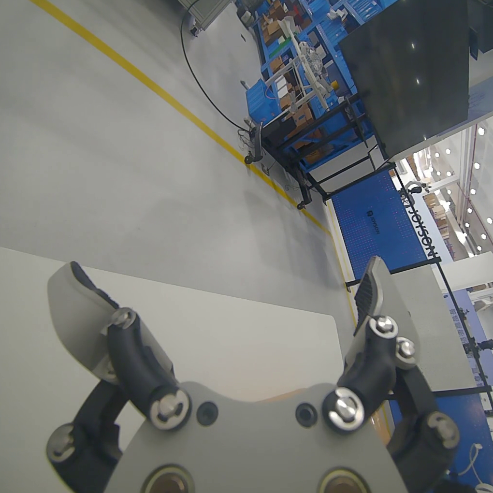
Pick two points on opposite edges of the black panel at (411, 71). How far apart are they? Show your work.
Physical span ≈ 82.8 cm
Edges: (359, 94), (468, 48)
Span in the image = √((468 − 359)² + (94 − 48)²) = 118 px
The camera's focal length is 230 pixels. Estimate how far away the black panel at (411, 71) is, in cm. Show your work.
Depth = focal length × physical span ÷ span in the image = 230 × 82.8 ÷ 118 = 161.4 cm
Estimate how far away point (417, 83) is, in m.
1.771
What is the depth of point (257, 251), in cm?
176.4
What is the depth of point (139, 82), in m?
1.331
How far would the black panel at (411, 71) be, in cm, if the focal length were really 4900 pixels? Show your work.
Depth = focal length × physical span ÷ span in the image = 4900 × 82.8 ÷ 118 = 3438.3 cm
